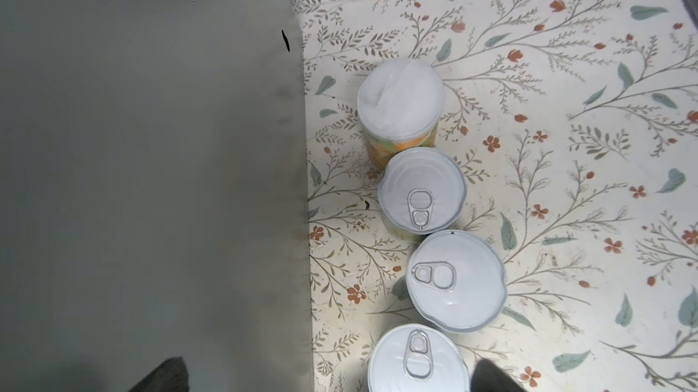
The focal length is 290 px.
range to the orange-labelled tin seen at (400, 101) (cm) = 25.3
the orange-labelled tin seen at (400, 101) width estimate (cm) = 7.5
